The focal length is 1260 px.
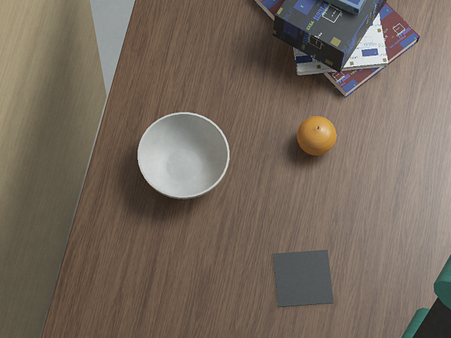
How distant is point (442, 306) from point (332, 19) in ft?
2.134

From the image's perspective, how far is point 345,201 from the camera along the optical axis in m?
1.929

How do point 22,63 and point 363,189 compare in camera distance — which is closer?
point 363,189

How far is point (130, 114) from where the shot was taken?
77.77 inches

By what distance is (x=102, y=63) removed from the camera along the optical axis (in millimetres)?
2997

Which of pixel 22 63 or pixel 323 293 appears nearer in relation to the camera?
pixel 323 293

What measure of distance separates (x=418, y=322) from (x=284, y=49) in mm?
543

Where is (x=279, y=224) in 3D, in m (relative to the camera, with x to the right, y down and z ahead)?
(0.082, 0.084, 1.914)

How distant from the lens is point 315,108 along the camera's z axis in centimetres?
198.4

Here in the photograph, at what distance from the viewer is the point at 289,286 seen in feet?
6.159

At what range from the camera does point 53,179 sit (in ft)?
8.348

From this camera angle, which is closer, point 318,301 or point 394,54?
point 318,301

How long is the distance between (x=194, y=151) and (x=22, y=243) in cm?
56.9

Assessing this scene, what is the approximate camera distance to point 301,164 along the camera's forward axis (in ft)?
6.396

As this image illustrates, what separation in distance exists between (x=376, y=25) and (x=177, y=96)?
0.335 metres

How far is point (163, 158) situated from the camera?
1944mm

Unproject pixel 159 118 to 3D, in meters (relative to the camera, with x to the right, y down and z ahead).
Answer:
(-0.100, -0.076, 1.918)

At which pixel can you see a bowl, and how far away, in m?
[183, 155], 1.948 m
